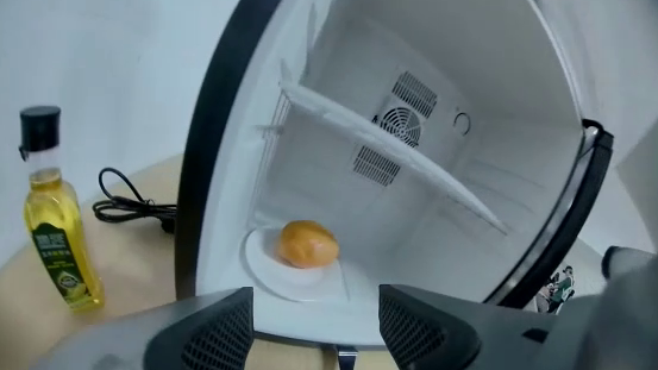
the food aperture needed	0.085 metres.
